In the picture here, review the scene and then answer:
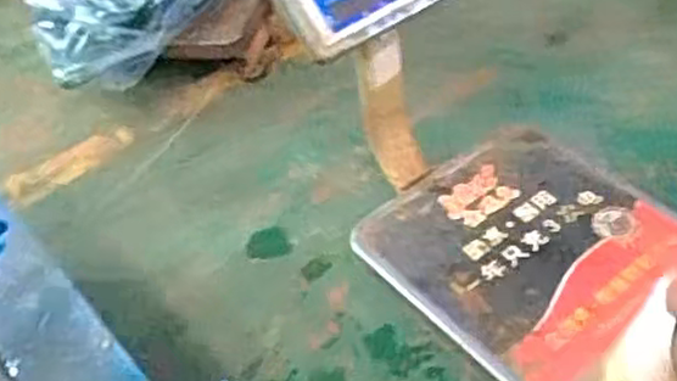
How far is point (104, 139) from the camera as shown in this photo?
4.288 feet

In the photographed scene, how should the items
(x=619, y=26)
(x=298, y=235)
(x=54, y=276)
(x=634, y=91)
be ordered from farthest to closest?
(x=619, y=26)
(x=634, y=91)
(x=298, y=235)
(x=54, y=276)

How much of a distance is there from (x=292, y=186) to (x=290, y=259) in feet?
0.410

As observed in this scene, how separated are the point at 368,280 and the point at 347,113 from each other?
331mm

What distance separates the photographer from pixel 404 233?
38.31 inches

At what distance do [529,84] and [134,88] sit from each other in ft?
2.034

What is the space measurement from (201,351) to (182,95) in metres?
0.506

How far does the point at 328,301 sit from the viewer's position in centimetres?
105.3

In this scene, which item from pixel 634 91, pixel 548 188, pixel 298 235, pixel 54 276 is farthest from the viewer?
pixel 634 91

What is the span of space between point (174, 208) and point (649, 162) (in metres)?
0.662

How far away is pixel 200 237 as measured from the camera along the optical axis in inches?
45.28

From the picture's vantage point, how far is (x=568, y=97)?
4.143 feet

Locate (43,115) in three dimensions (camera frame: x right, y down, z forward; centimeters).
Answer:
(-46.0, -11.9, 138.0)

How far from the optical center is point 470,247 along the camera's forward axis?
0.947 metres

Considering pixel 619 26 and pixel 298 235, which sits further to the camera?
pixel 619 26

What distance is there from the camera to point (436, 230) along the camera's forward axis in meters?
0.972

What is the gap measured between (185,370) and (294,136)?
41.7 centimetres

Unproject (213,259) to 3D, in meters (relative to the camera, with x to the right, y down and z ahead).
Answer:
(-0.163, 0.092, 1.135)

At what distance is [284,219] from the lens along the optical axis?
1.167 m

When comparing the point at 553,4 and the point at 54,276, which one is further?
the point at 553,4

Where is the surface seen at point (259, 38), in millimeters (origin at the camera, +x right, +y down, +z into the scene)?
(-127, -251, 1409)

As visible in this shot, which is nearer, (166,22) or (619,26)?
(166,22)

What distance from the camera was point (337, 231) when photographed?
1.134 metres
